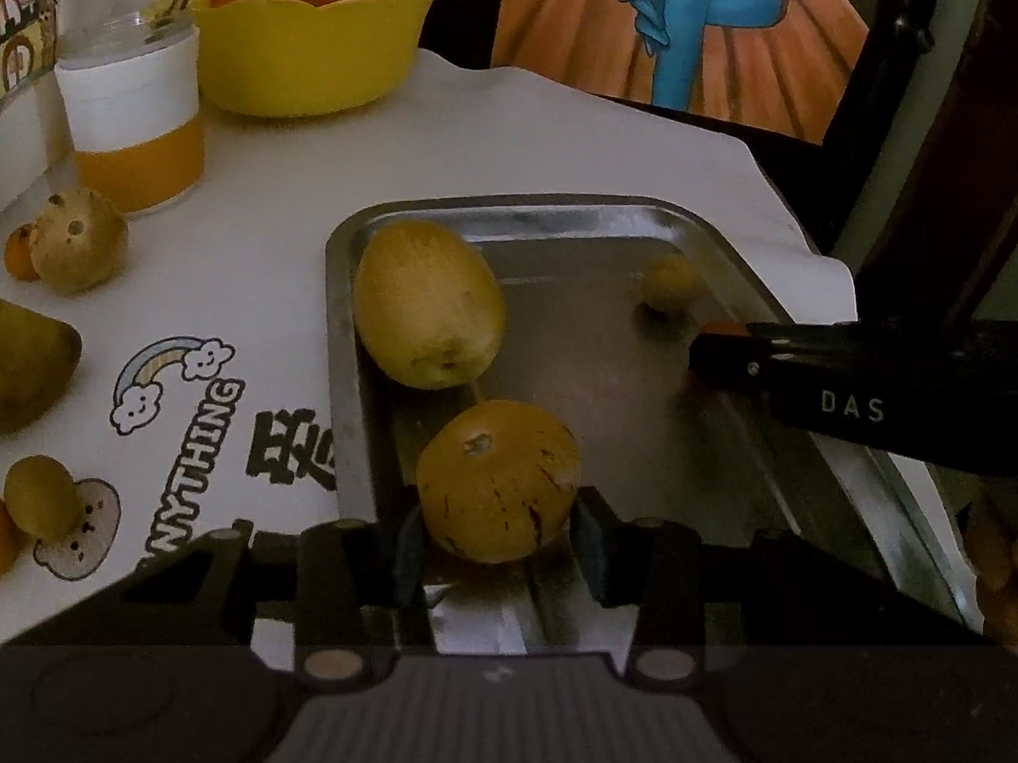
(1) Starting from the middle of the photo, should the arm slide right or left to touch the pale round fruit seen at (38, 489)?
1) left
2) right
Solution: 1
(2) In the picture, if the large yellow fruit seen at (428, 297) slid a little to the left, would the sideways gap between the large yellow fruit seen at (428, 297) and the pale round fruit seen at (38, 489) widen?
1) yes
2) no
Solution: 2
(3) Taking x to grow rightward, would the offset dx = x_centre - x_object for the yellow bowl seen at (275, 56) be positive or negative?
1) negative
2) positive
Solution: 2
(4) Which side of centre, left or right, is the only one the part of the metal tray seen at (666, 448) is present in?
1) right
2) left
Solution: 1
